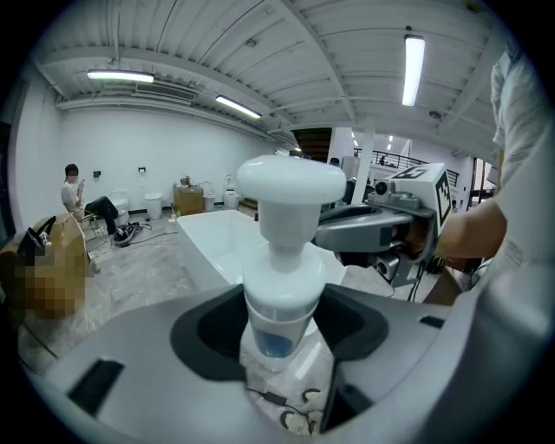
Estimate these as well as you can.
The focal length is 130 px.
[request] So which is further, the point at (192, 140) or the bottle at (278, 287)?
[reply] the point at (192, 140)
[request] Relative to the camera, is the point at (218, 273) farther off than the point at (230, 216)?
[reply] no
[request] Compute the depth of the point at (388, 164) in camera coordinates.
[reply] 631 cm
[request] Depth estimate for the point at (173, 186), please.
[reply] 279 cm
